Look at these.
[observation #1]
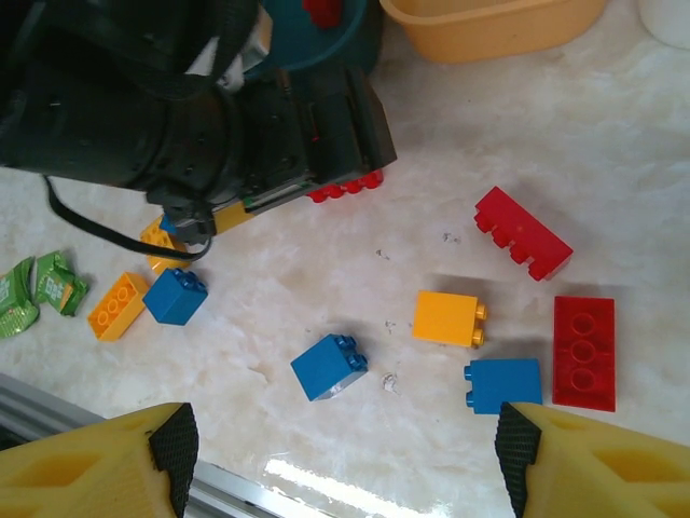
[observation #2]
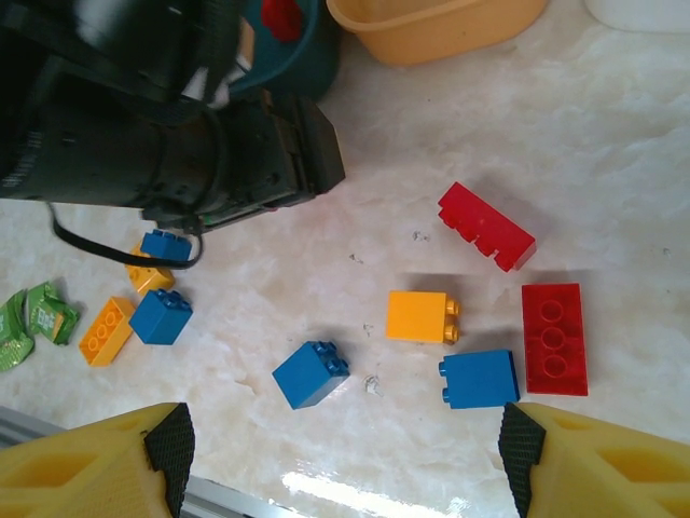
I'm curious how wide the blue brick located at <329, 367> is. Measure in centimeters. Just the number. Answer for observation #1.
3.6

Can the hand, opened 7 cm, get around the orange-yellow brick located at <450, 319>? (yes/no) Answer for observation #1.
Yes

